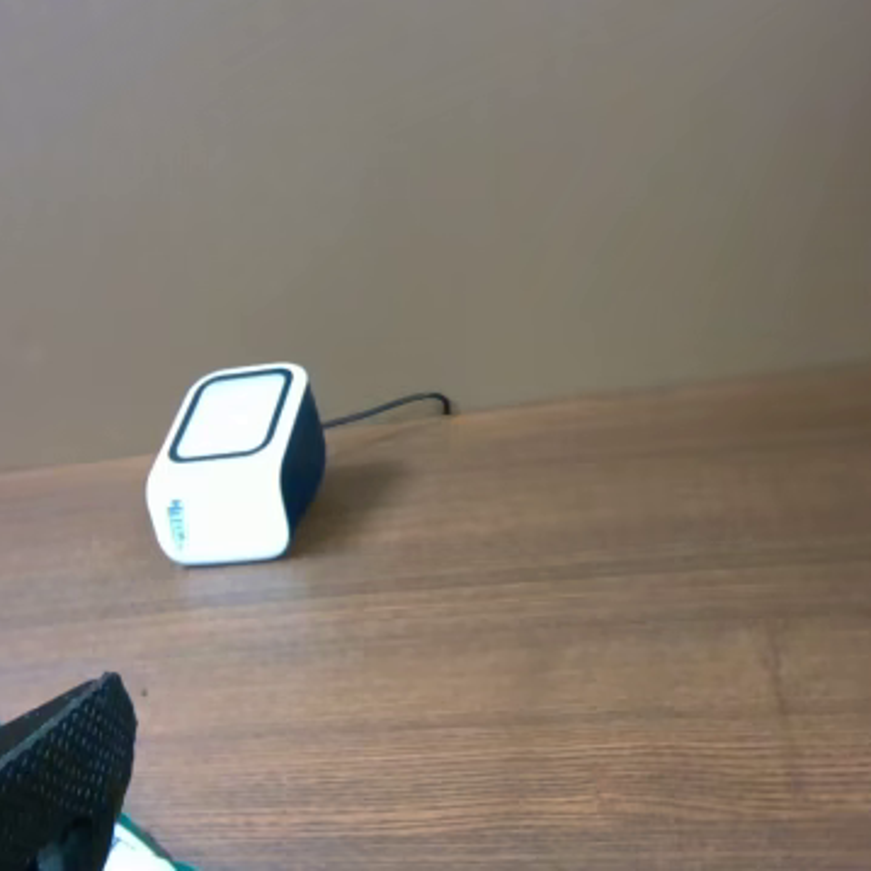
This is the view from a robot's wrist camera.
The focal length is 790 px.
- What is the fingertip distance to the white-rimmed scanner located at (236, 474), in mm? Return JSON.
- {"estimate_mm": 415}
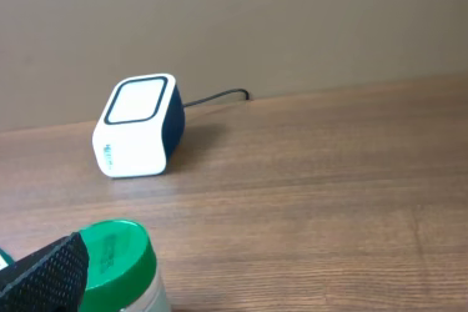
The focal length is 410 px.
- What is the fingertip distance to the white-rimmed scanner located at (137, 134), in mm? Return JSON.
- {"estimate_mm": 415}
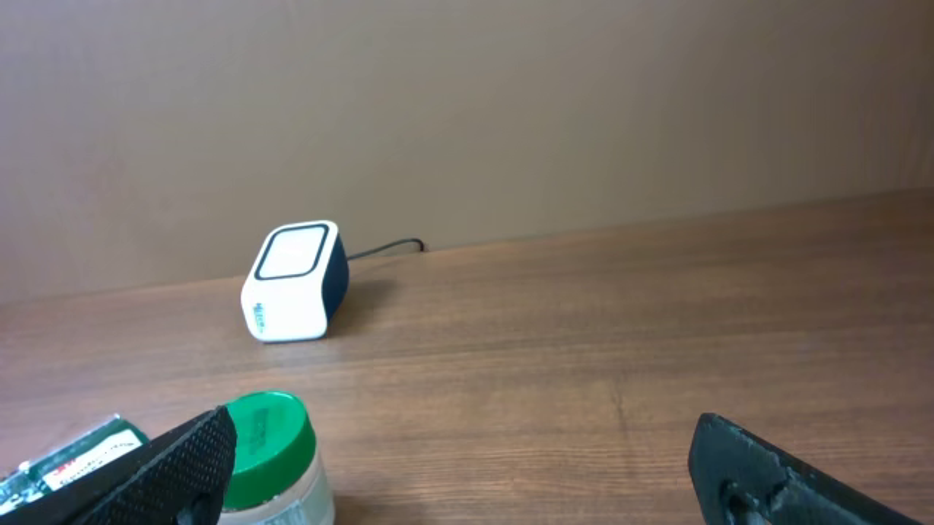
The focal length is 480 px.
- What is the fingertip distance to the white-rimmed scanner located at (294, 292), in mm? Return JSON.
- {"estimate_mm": 415}
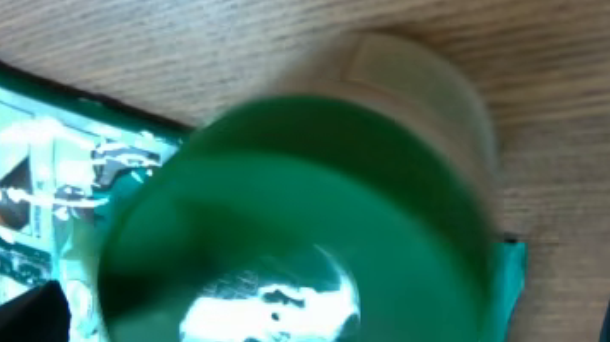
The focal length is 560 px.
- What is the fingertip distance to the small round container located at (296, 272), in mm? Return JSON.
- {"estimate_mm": 19}
